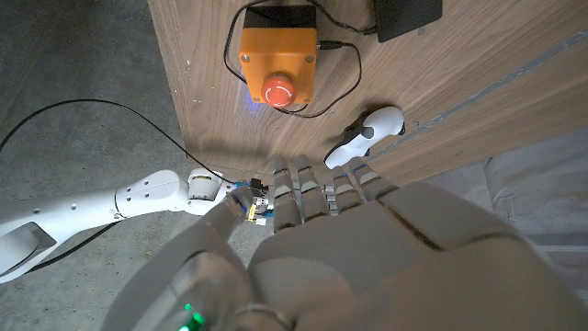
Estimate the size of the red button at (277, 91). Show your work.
Real size ≈ 3.6 cm
Edge pixels: (262, 91), (295, 91)
Apparent size = 295 - 262 = 33 px
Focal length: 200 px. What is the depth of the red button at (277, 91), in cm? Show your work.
Depth = focal length · real size / apparent size = 200 · 3.6 / 33 = 21.8 cm
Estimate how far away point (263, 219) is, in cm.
44.0
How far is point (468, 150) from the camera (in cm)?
48.6
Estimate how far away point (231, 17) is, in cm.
23.8
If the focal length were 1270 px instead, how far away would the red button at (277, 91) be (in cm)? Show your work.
Depth = focal length · real size / apparent size = 1270 · 3.6 / 33 = 138.5 cm
